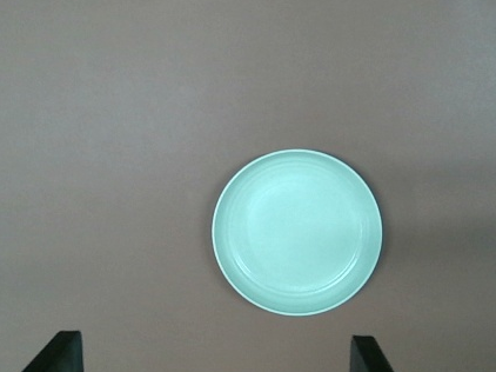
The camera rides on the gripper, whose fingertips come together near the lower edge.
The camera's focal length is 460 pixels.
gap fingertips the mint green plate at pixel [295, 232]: 40 cm
